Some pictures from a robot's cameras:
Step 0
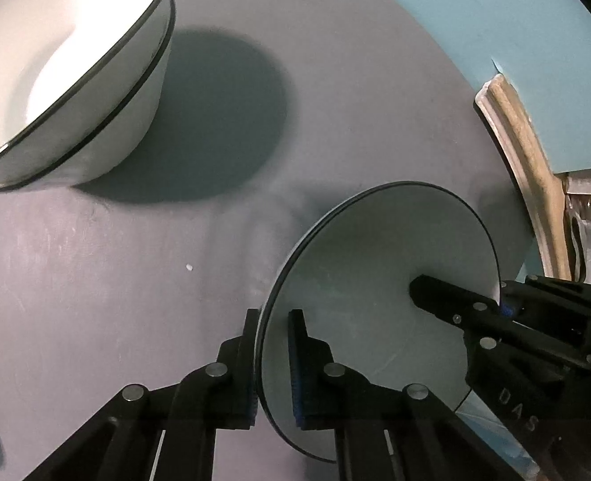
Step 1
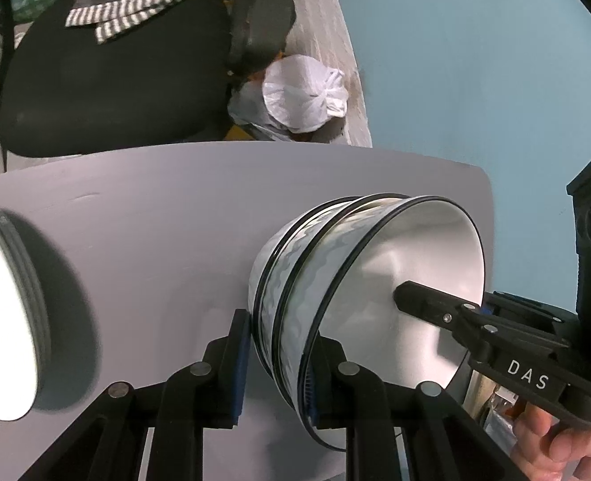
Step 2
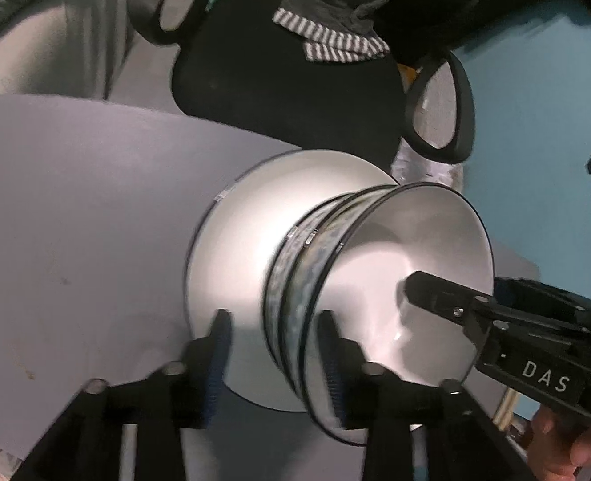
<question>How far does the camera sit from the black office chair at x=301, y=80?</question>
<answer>Approx. 45.5 cm</answer>
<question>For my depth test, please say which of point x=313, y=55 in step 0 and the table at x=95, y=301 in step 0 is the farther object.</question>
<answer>Point x=313, y=55 in step 0</answer>
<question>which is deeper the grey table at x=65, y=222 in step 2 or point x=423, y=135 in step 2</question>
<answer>Point x=423, y=135 in step 2</answer>
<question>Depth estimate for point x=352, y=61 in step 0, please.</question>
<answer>Approx. 15.2 cm</answer>
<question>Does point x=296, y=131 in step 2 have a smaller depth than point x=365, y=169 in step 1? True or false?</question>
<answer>False</answer>
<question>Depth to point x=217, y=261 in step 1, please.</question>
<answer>Approx. 19.1 cm</answer>
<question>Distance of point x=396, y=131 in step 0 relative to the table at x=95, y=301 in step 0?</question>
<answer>Approx. 20.1 cm</answer>
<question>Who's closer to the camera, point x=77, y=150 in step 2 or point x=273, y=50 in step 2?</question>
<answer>Point x=77, y=150 in step 2</answer>
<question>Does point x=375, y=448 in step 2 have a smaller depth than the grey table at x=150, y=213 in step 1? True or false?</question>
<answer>True</answer>
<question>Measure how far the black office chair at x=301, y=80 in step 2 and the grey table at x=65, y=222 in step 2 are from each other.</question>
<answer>Approx. 45.9 cm</answer>
